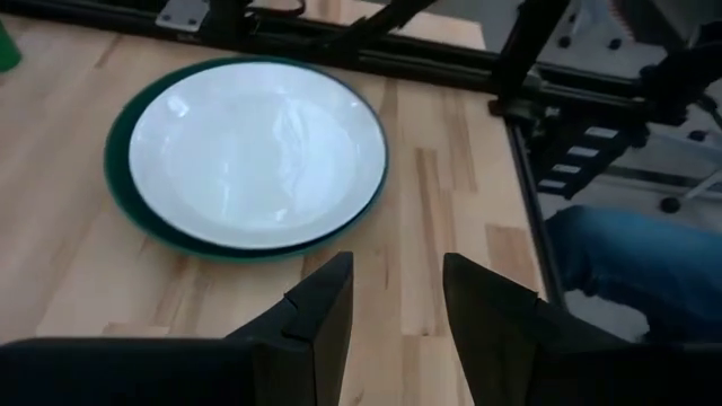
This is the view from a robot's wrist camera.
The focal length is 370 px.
deeper of point [201, 40] and point [239, 257] = point [201, 40]
point [300, 258] distance from viewpoint (cm) = 32
straight-line distance point [385, 223] to point [239, 257] (cm) = 14
point [499, 111]-point [53, 285] closer to camera = point [53, 285]
point [385, 223] range from camera (cm) = 36
range to point [117, 308] (cm) = 27
point [53, 285] to point [499, 111] straight line (cm) = 49
